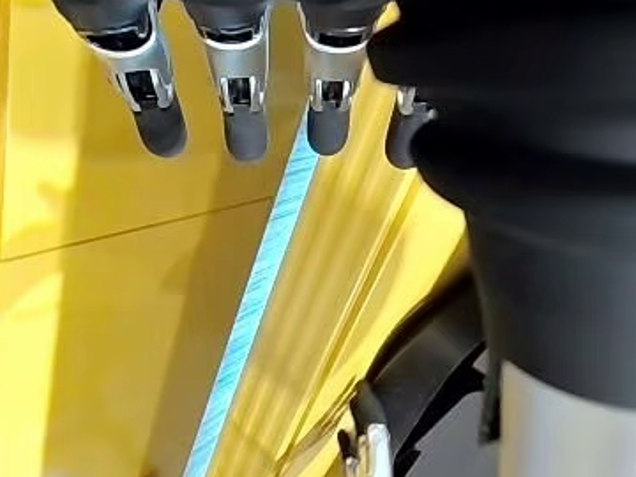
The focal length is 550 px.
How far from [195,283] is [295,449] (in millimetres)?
549

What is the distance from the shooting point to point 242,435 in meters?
0.320

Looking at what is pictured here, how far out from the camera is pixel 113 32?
11.5 centimetres

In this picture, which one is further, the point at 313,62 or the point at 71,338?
the point at 71,338

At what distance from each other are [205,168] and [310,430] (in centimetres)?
46.4

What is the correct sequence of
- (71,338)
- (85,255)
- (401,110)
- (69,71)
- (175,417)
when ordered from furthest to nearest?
(175,417) > (71,338) > (85,255) > (69,71) > (401,110)

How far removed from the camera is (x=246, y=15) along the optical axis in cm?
13.4

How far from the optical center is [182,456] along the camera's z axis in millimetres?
1161

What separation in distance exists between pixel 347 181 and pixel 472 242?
178 millimetres

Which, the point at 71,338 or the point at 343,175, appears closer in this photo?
the point at 343,175

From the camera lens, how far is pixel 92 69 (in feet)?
1.673

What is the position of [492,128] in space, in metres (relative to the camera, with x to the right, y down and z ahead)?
(0.018, -0.011, 0.059)

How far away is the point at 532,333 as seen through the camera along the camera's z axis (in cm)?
6.5

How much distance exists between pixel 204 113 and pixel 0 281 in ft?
0.957

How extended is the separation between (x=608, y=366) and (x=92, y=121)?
1.825ft

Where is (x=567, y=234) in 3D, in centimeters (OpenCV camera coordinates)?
(2.4, 0.0, 5.6)

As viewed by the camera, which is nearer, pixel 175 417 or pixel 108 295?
pixel 108 295

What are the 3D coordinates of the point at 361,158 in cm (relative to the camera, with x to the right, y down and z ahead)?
(1.8, -3.4, 24.0)

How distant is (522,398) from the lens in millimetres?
71

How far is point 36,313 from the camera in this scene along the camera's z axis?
0.613 metres

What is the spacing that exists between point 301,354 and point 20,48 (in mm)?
360

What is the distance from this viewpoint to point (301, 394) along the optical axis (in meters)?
0.285

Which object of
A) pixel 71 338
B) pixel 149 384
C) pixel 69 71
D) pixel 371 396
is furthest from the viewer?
pixel 149 384
